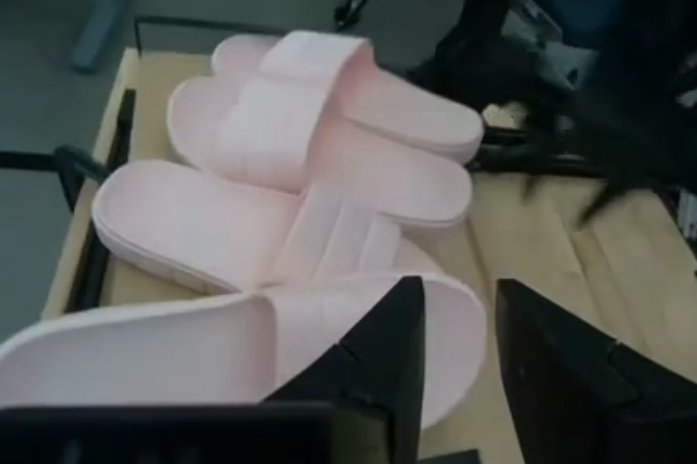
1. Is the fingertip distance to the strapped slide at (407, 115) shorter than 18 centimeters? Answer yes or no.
no
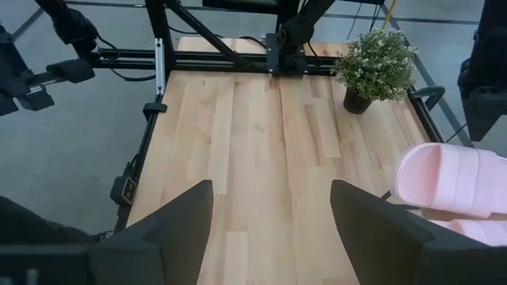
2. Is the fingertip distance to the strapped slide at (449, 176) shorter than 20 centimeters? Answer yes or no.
no
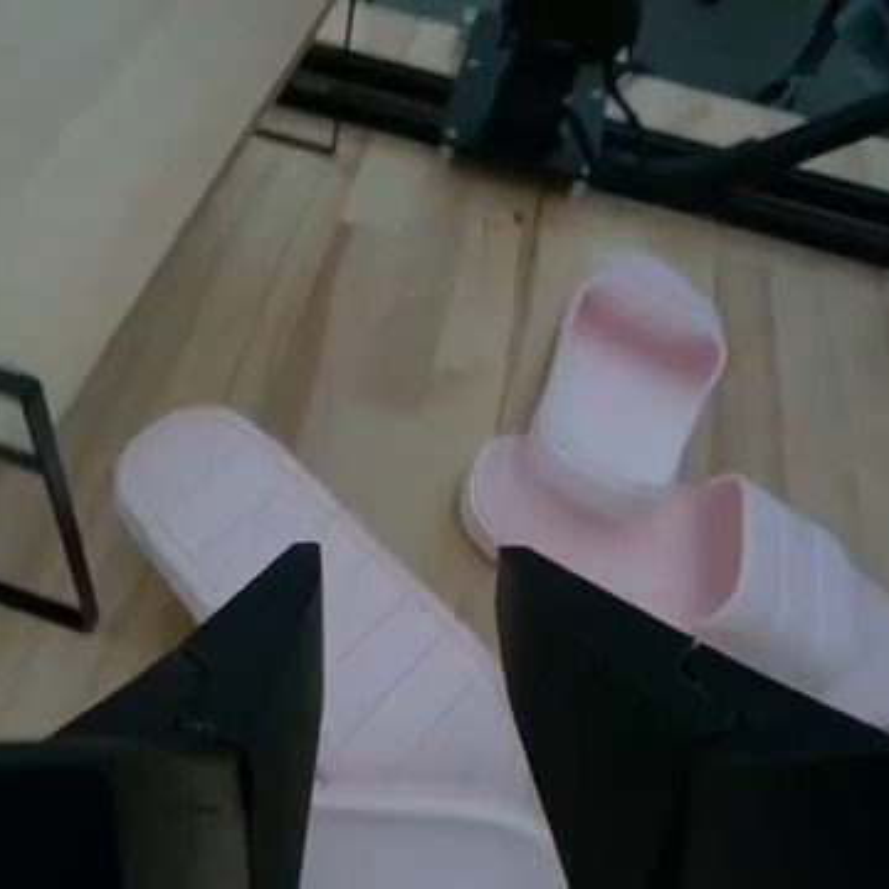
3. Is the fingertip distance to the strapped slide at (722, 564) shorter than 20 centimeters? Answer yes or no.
no
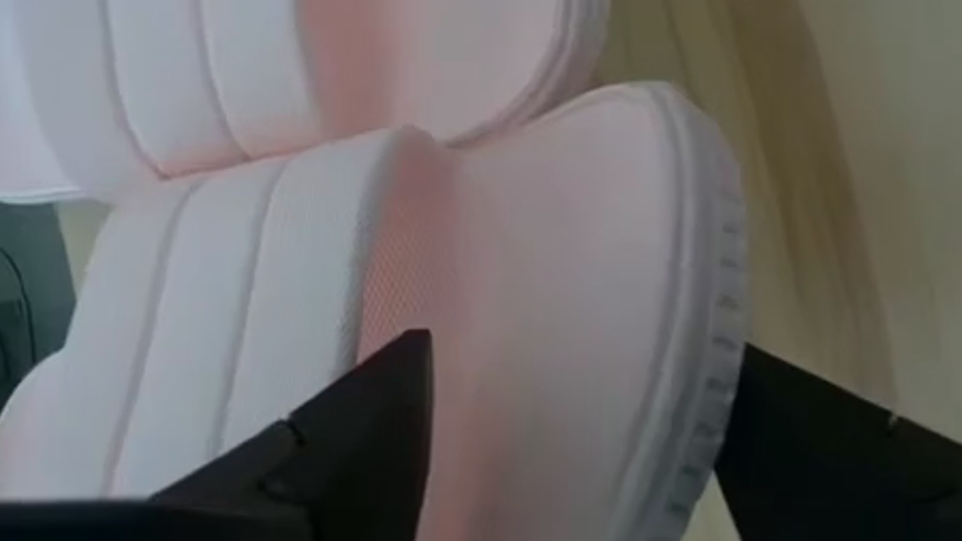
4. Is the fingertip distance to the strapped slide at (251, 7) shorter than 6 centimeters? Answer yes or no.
no
